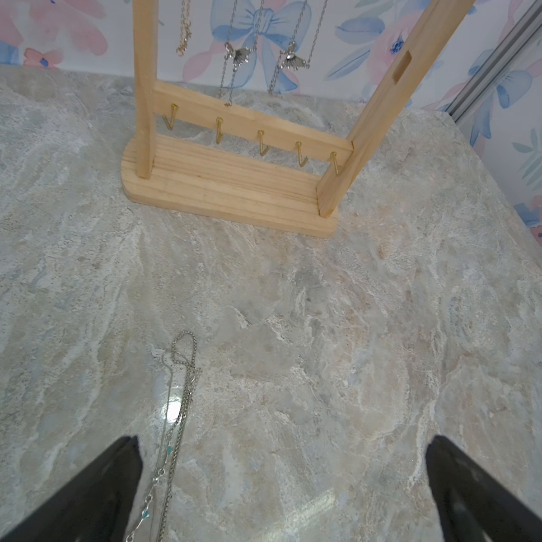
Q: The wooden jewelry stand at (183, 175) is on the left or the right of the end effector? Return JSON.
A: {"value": "left"}
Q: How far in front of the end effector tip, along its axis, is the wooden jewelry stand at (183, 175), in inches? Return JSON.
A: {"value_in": 11.1}
